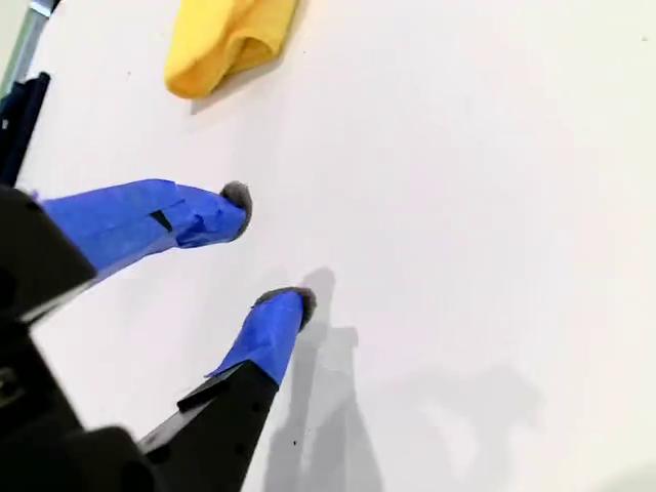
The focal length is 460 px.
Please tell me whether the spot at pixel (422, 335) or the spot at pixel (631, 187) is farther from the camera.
The spot at pixel (422, 335).
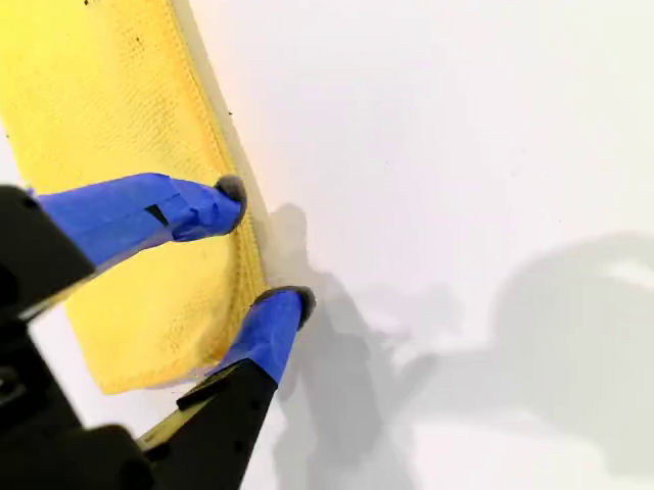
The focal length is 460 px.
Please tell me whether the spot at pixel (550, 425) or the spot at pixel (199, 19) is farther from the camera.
The spot at pixel (199, 19).
